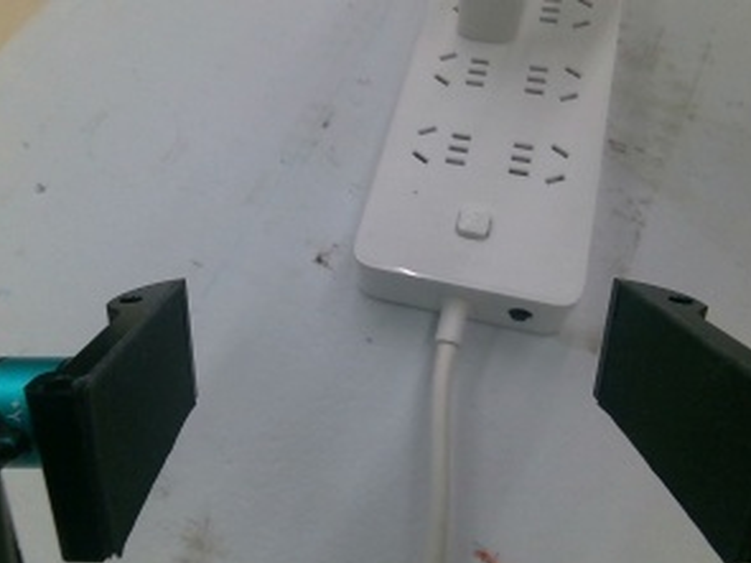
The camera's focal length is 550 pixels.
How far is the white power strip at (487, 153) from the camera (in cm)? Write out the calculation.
Real span: about 8.5 cm
Edge pixels: (388, 139), (600, 169)
Span in the image = sqrt((600 - 388)^2 + (169 - 139)^2) = 214 px
Depth = focal length * real span / span in the image = 550 * 8.5 / 214 = 21.8 cm
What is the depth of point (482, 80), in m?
0.238
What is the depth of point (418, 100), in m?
0.238
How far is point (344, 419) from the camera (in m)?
0.219
